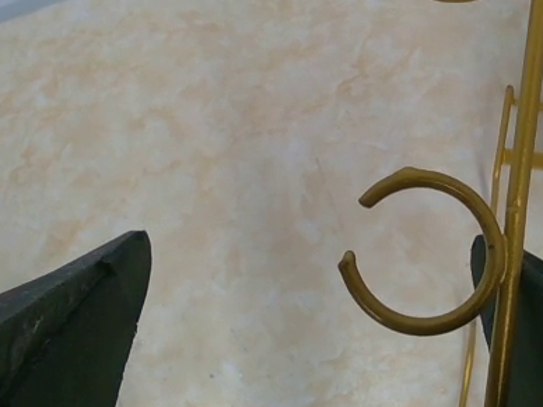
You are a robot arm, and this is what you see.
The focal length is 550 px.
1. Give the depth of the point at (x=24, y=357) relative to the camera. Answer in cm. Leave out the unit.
9.0
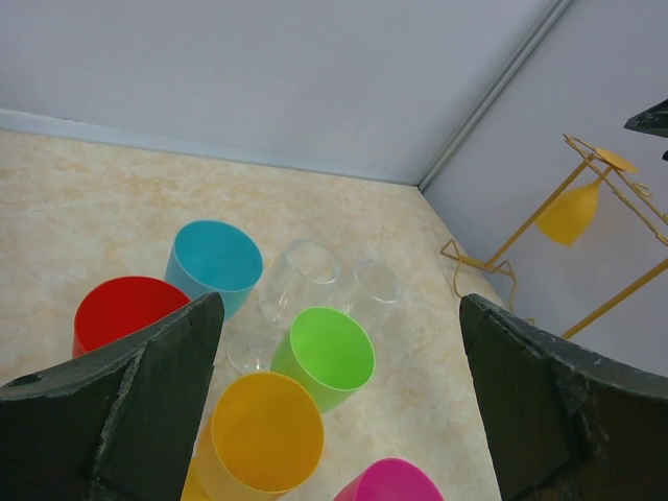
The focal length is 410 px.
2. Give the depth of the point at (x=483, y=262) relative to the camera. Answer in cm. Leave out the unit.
99.0
